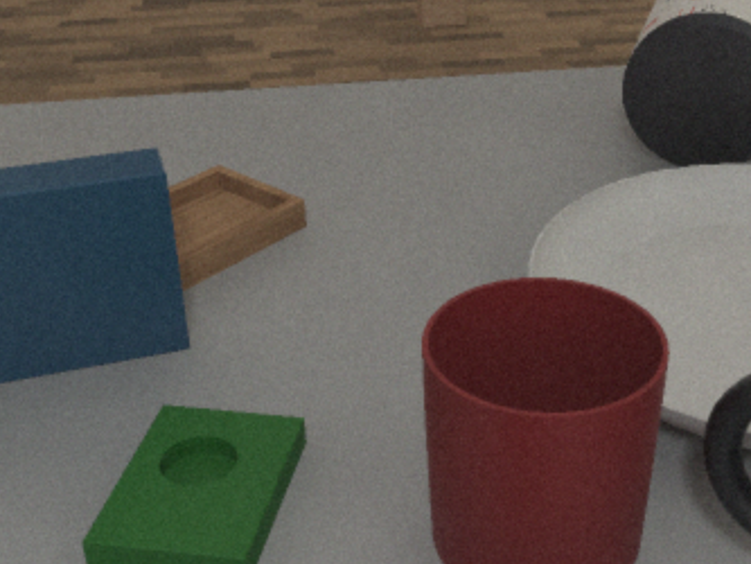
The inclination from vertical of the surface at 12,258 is 0°.
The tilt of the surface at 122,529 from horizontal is 0°.
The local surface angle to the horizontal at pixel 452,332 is 89°.
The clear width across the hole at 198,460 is 2.3 cm.
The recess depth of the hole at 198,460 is 0.6 cm.
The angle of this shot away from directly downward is 59°.
